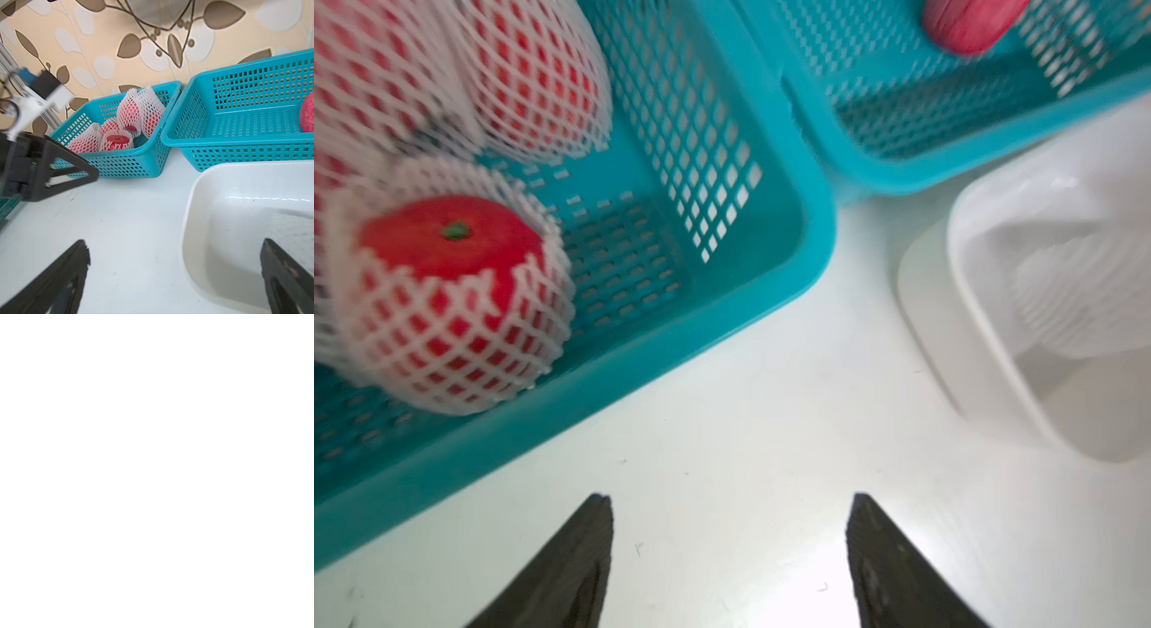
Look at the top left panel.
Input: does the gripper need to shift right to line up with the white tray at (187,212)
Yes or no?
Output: yes
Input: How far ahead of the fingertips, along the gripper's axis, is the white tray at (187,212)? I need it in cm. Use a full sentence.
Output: Depth-wise, along the approach, the white tray at (187,212) lies in front of the fingers by 11.6cm.
